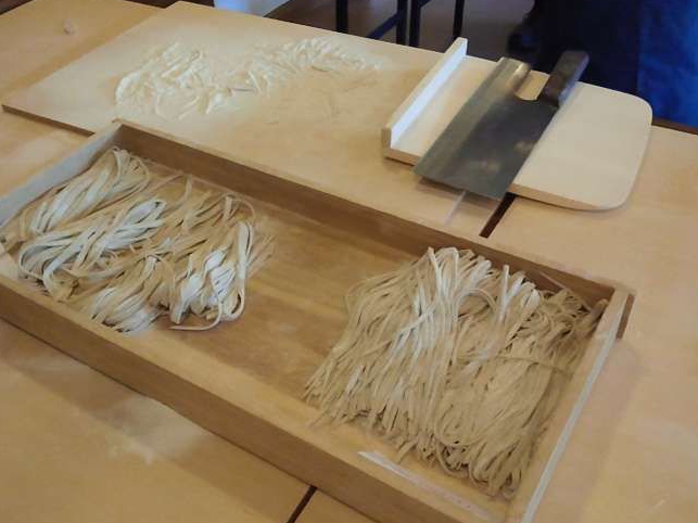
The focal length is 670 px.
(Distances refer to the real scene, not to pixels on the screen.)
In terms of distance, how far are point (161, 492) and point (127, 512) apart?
0.11ft

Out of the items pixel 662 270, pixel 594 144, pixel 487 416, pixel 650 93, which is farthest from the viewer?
pixel 650 93

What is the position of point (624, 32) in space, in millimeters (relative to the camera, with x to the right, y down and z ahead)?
(611, -508, 1487)

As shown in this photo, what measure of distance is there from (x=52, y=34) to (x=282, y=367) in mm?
1133

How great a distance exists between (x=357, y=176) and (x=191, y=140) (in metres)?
0.29

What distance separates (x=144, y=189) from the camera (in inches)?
39.7

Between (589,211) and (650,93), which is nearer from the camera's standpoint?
(589,211)

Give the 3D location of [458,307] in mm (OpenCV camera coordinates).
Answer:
(127, 53, 768)

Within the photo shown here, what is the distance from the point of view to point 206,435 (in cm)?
69

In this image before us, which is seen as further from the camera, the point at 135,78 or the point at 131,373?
the point at 135,78

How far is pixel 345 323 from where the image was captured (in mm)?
811

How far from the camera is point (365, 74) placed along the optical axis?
126 centimetres

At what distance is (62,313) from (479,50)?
2.66m

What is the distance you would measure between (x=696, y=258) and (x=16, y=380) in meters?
0.85

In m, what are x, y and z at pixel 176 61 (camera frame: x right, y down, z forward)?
(-0.34, -0.39, 1.32)

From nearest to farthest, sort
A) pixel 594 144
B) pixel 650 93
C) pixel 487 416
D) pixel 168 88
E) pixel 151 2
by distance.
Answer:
pixel 487 416
pixel 594 144
pixel 168 88
pixel 650 93
pixel 151 2

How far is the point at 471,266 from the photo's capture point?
80 centimetres

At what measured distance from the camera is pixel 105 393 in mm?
737

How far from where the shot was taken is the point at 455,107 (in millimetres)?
1127

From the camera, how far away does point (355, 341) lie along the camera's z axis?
76 centimetres

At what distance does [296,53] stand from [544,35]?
27.2 inches

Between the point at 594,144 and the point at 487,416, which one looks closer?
the point at 487,416

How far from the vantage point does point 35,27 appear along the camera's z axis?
153cm
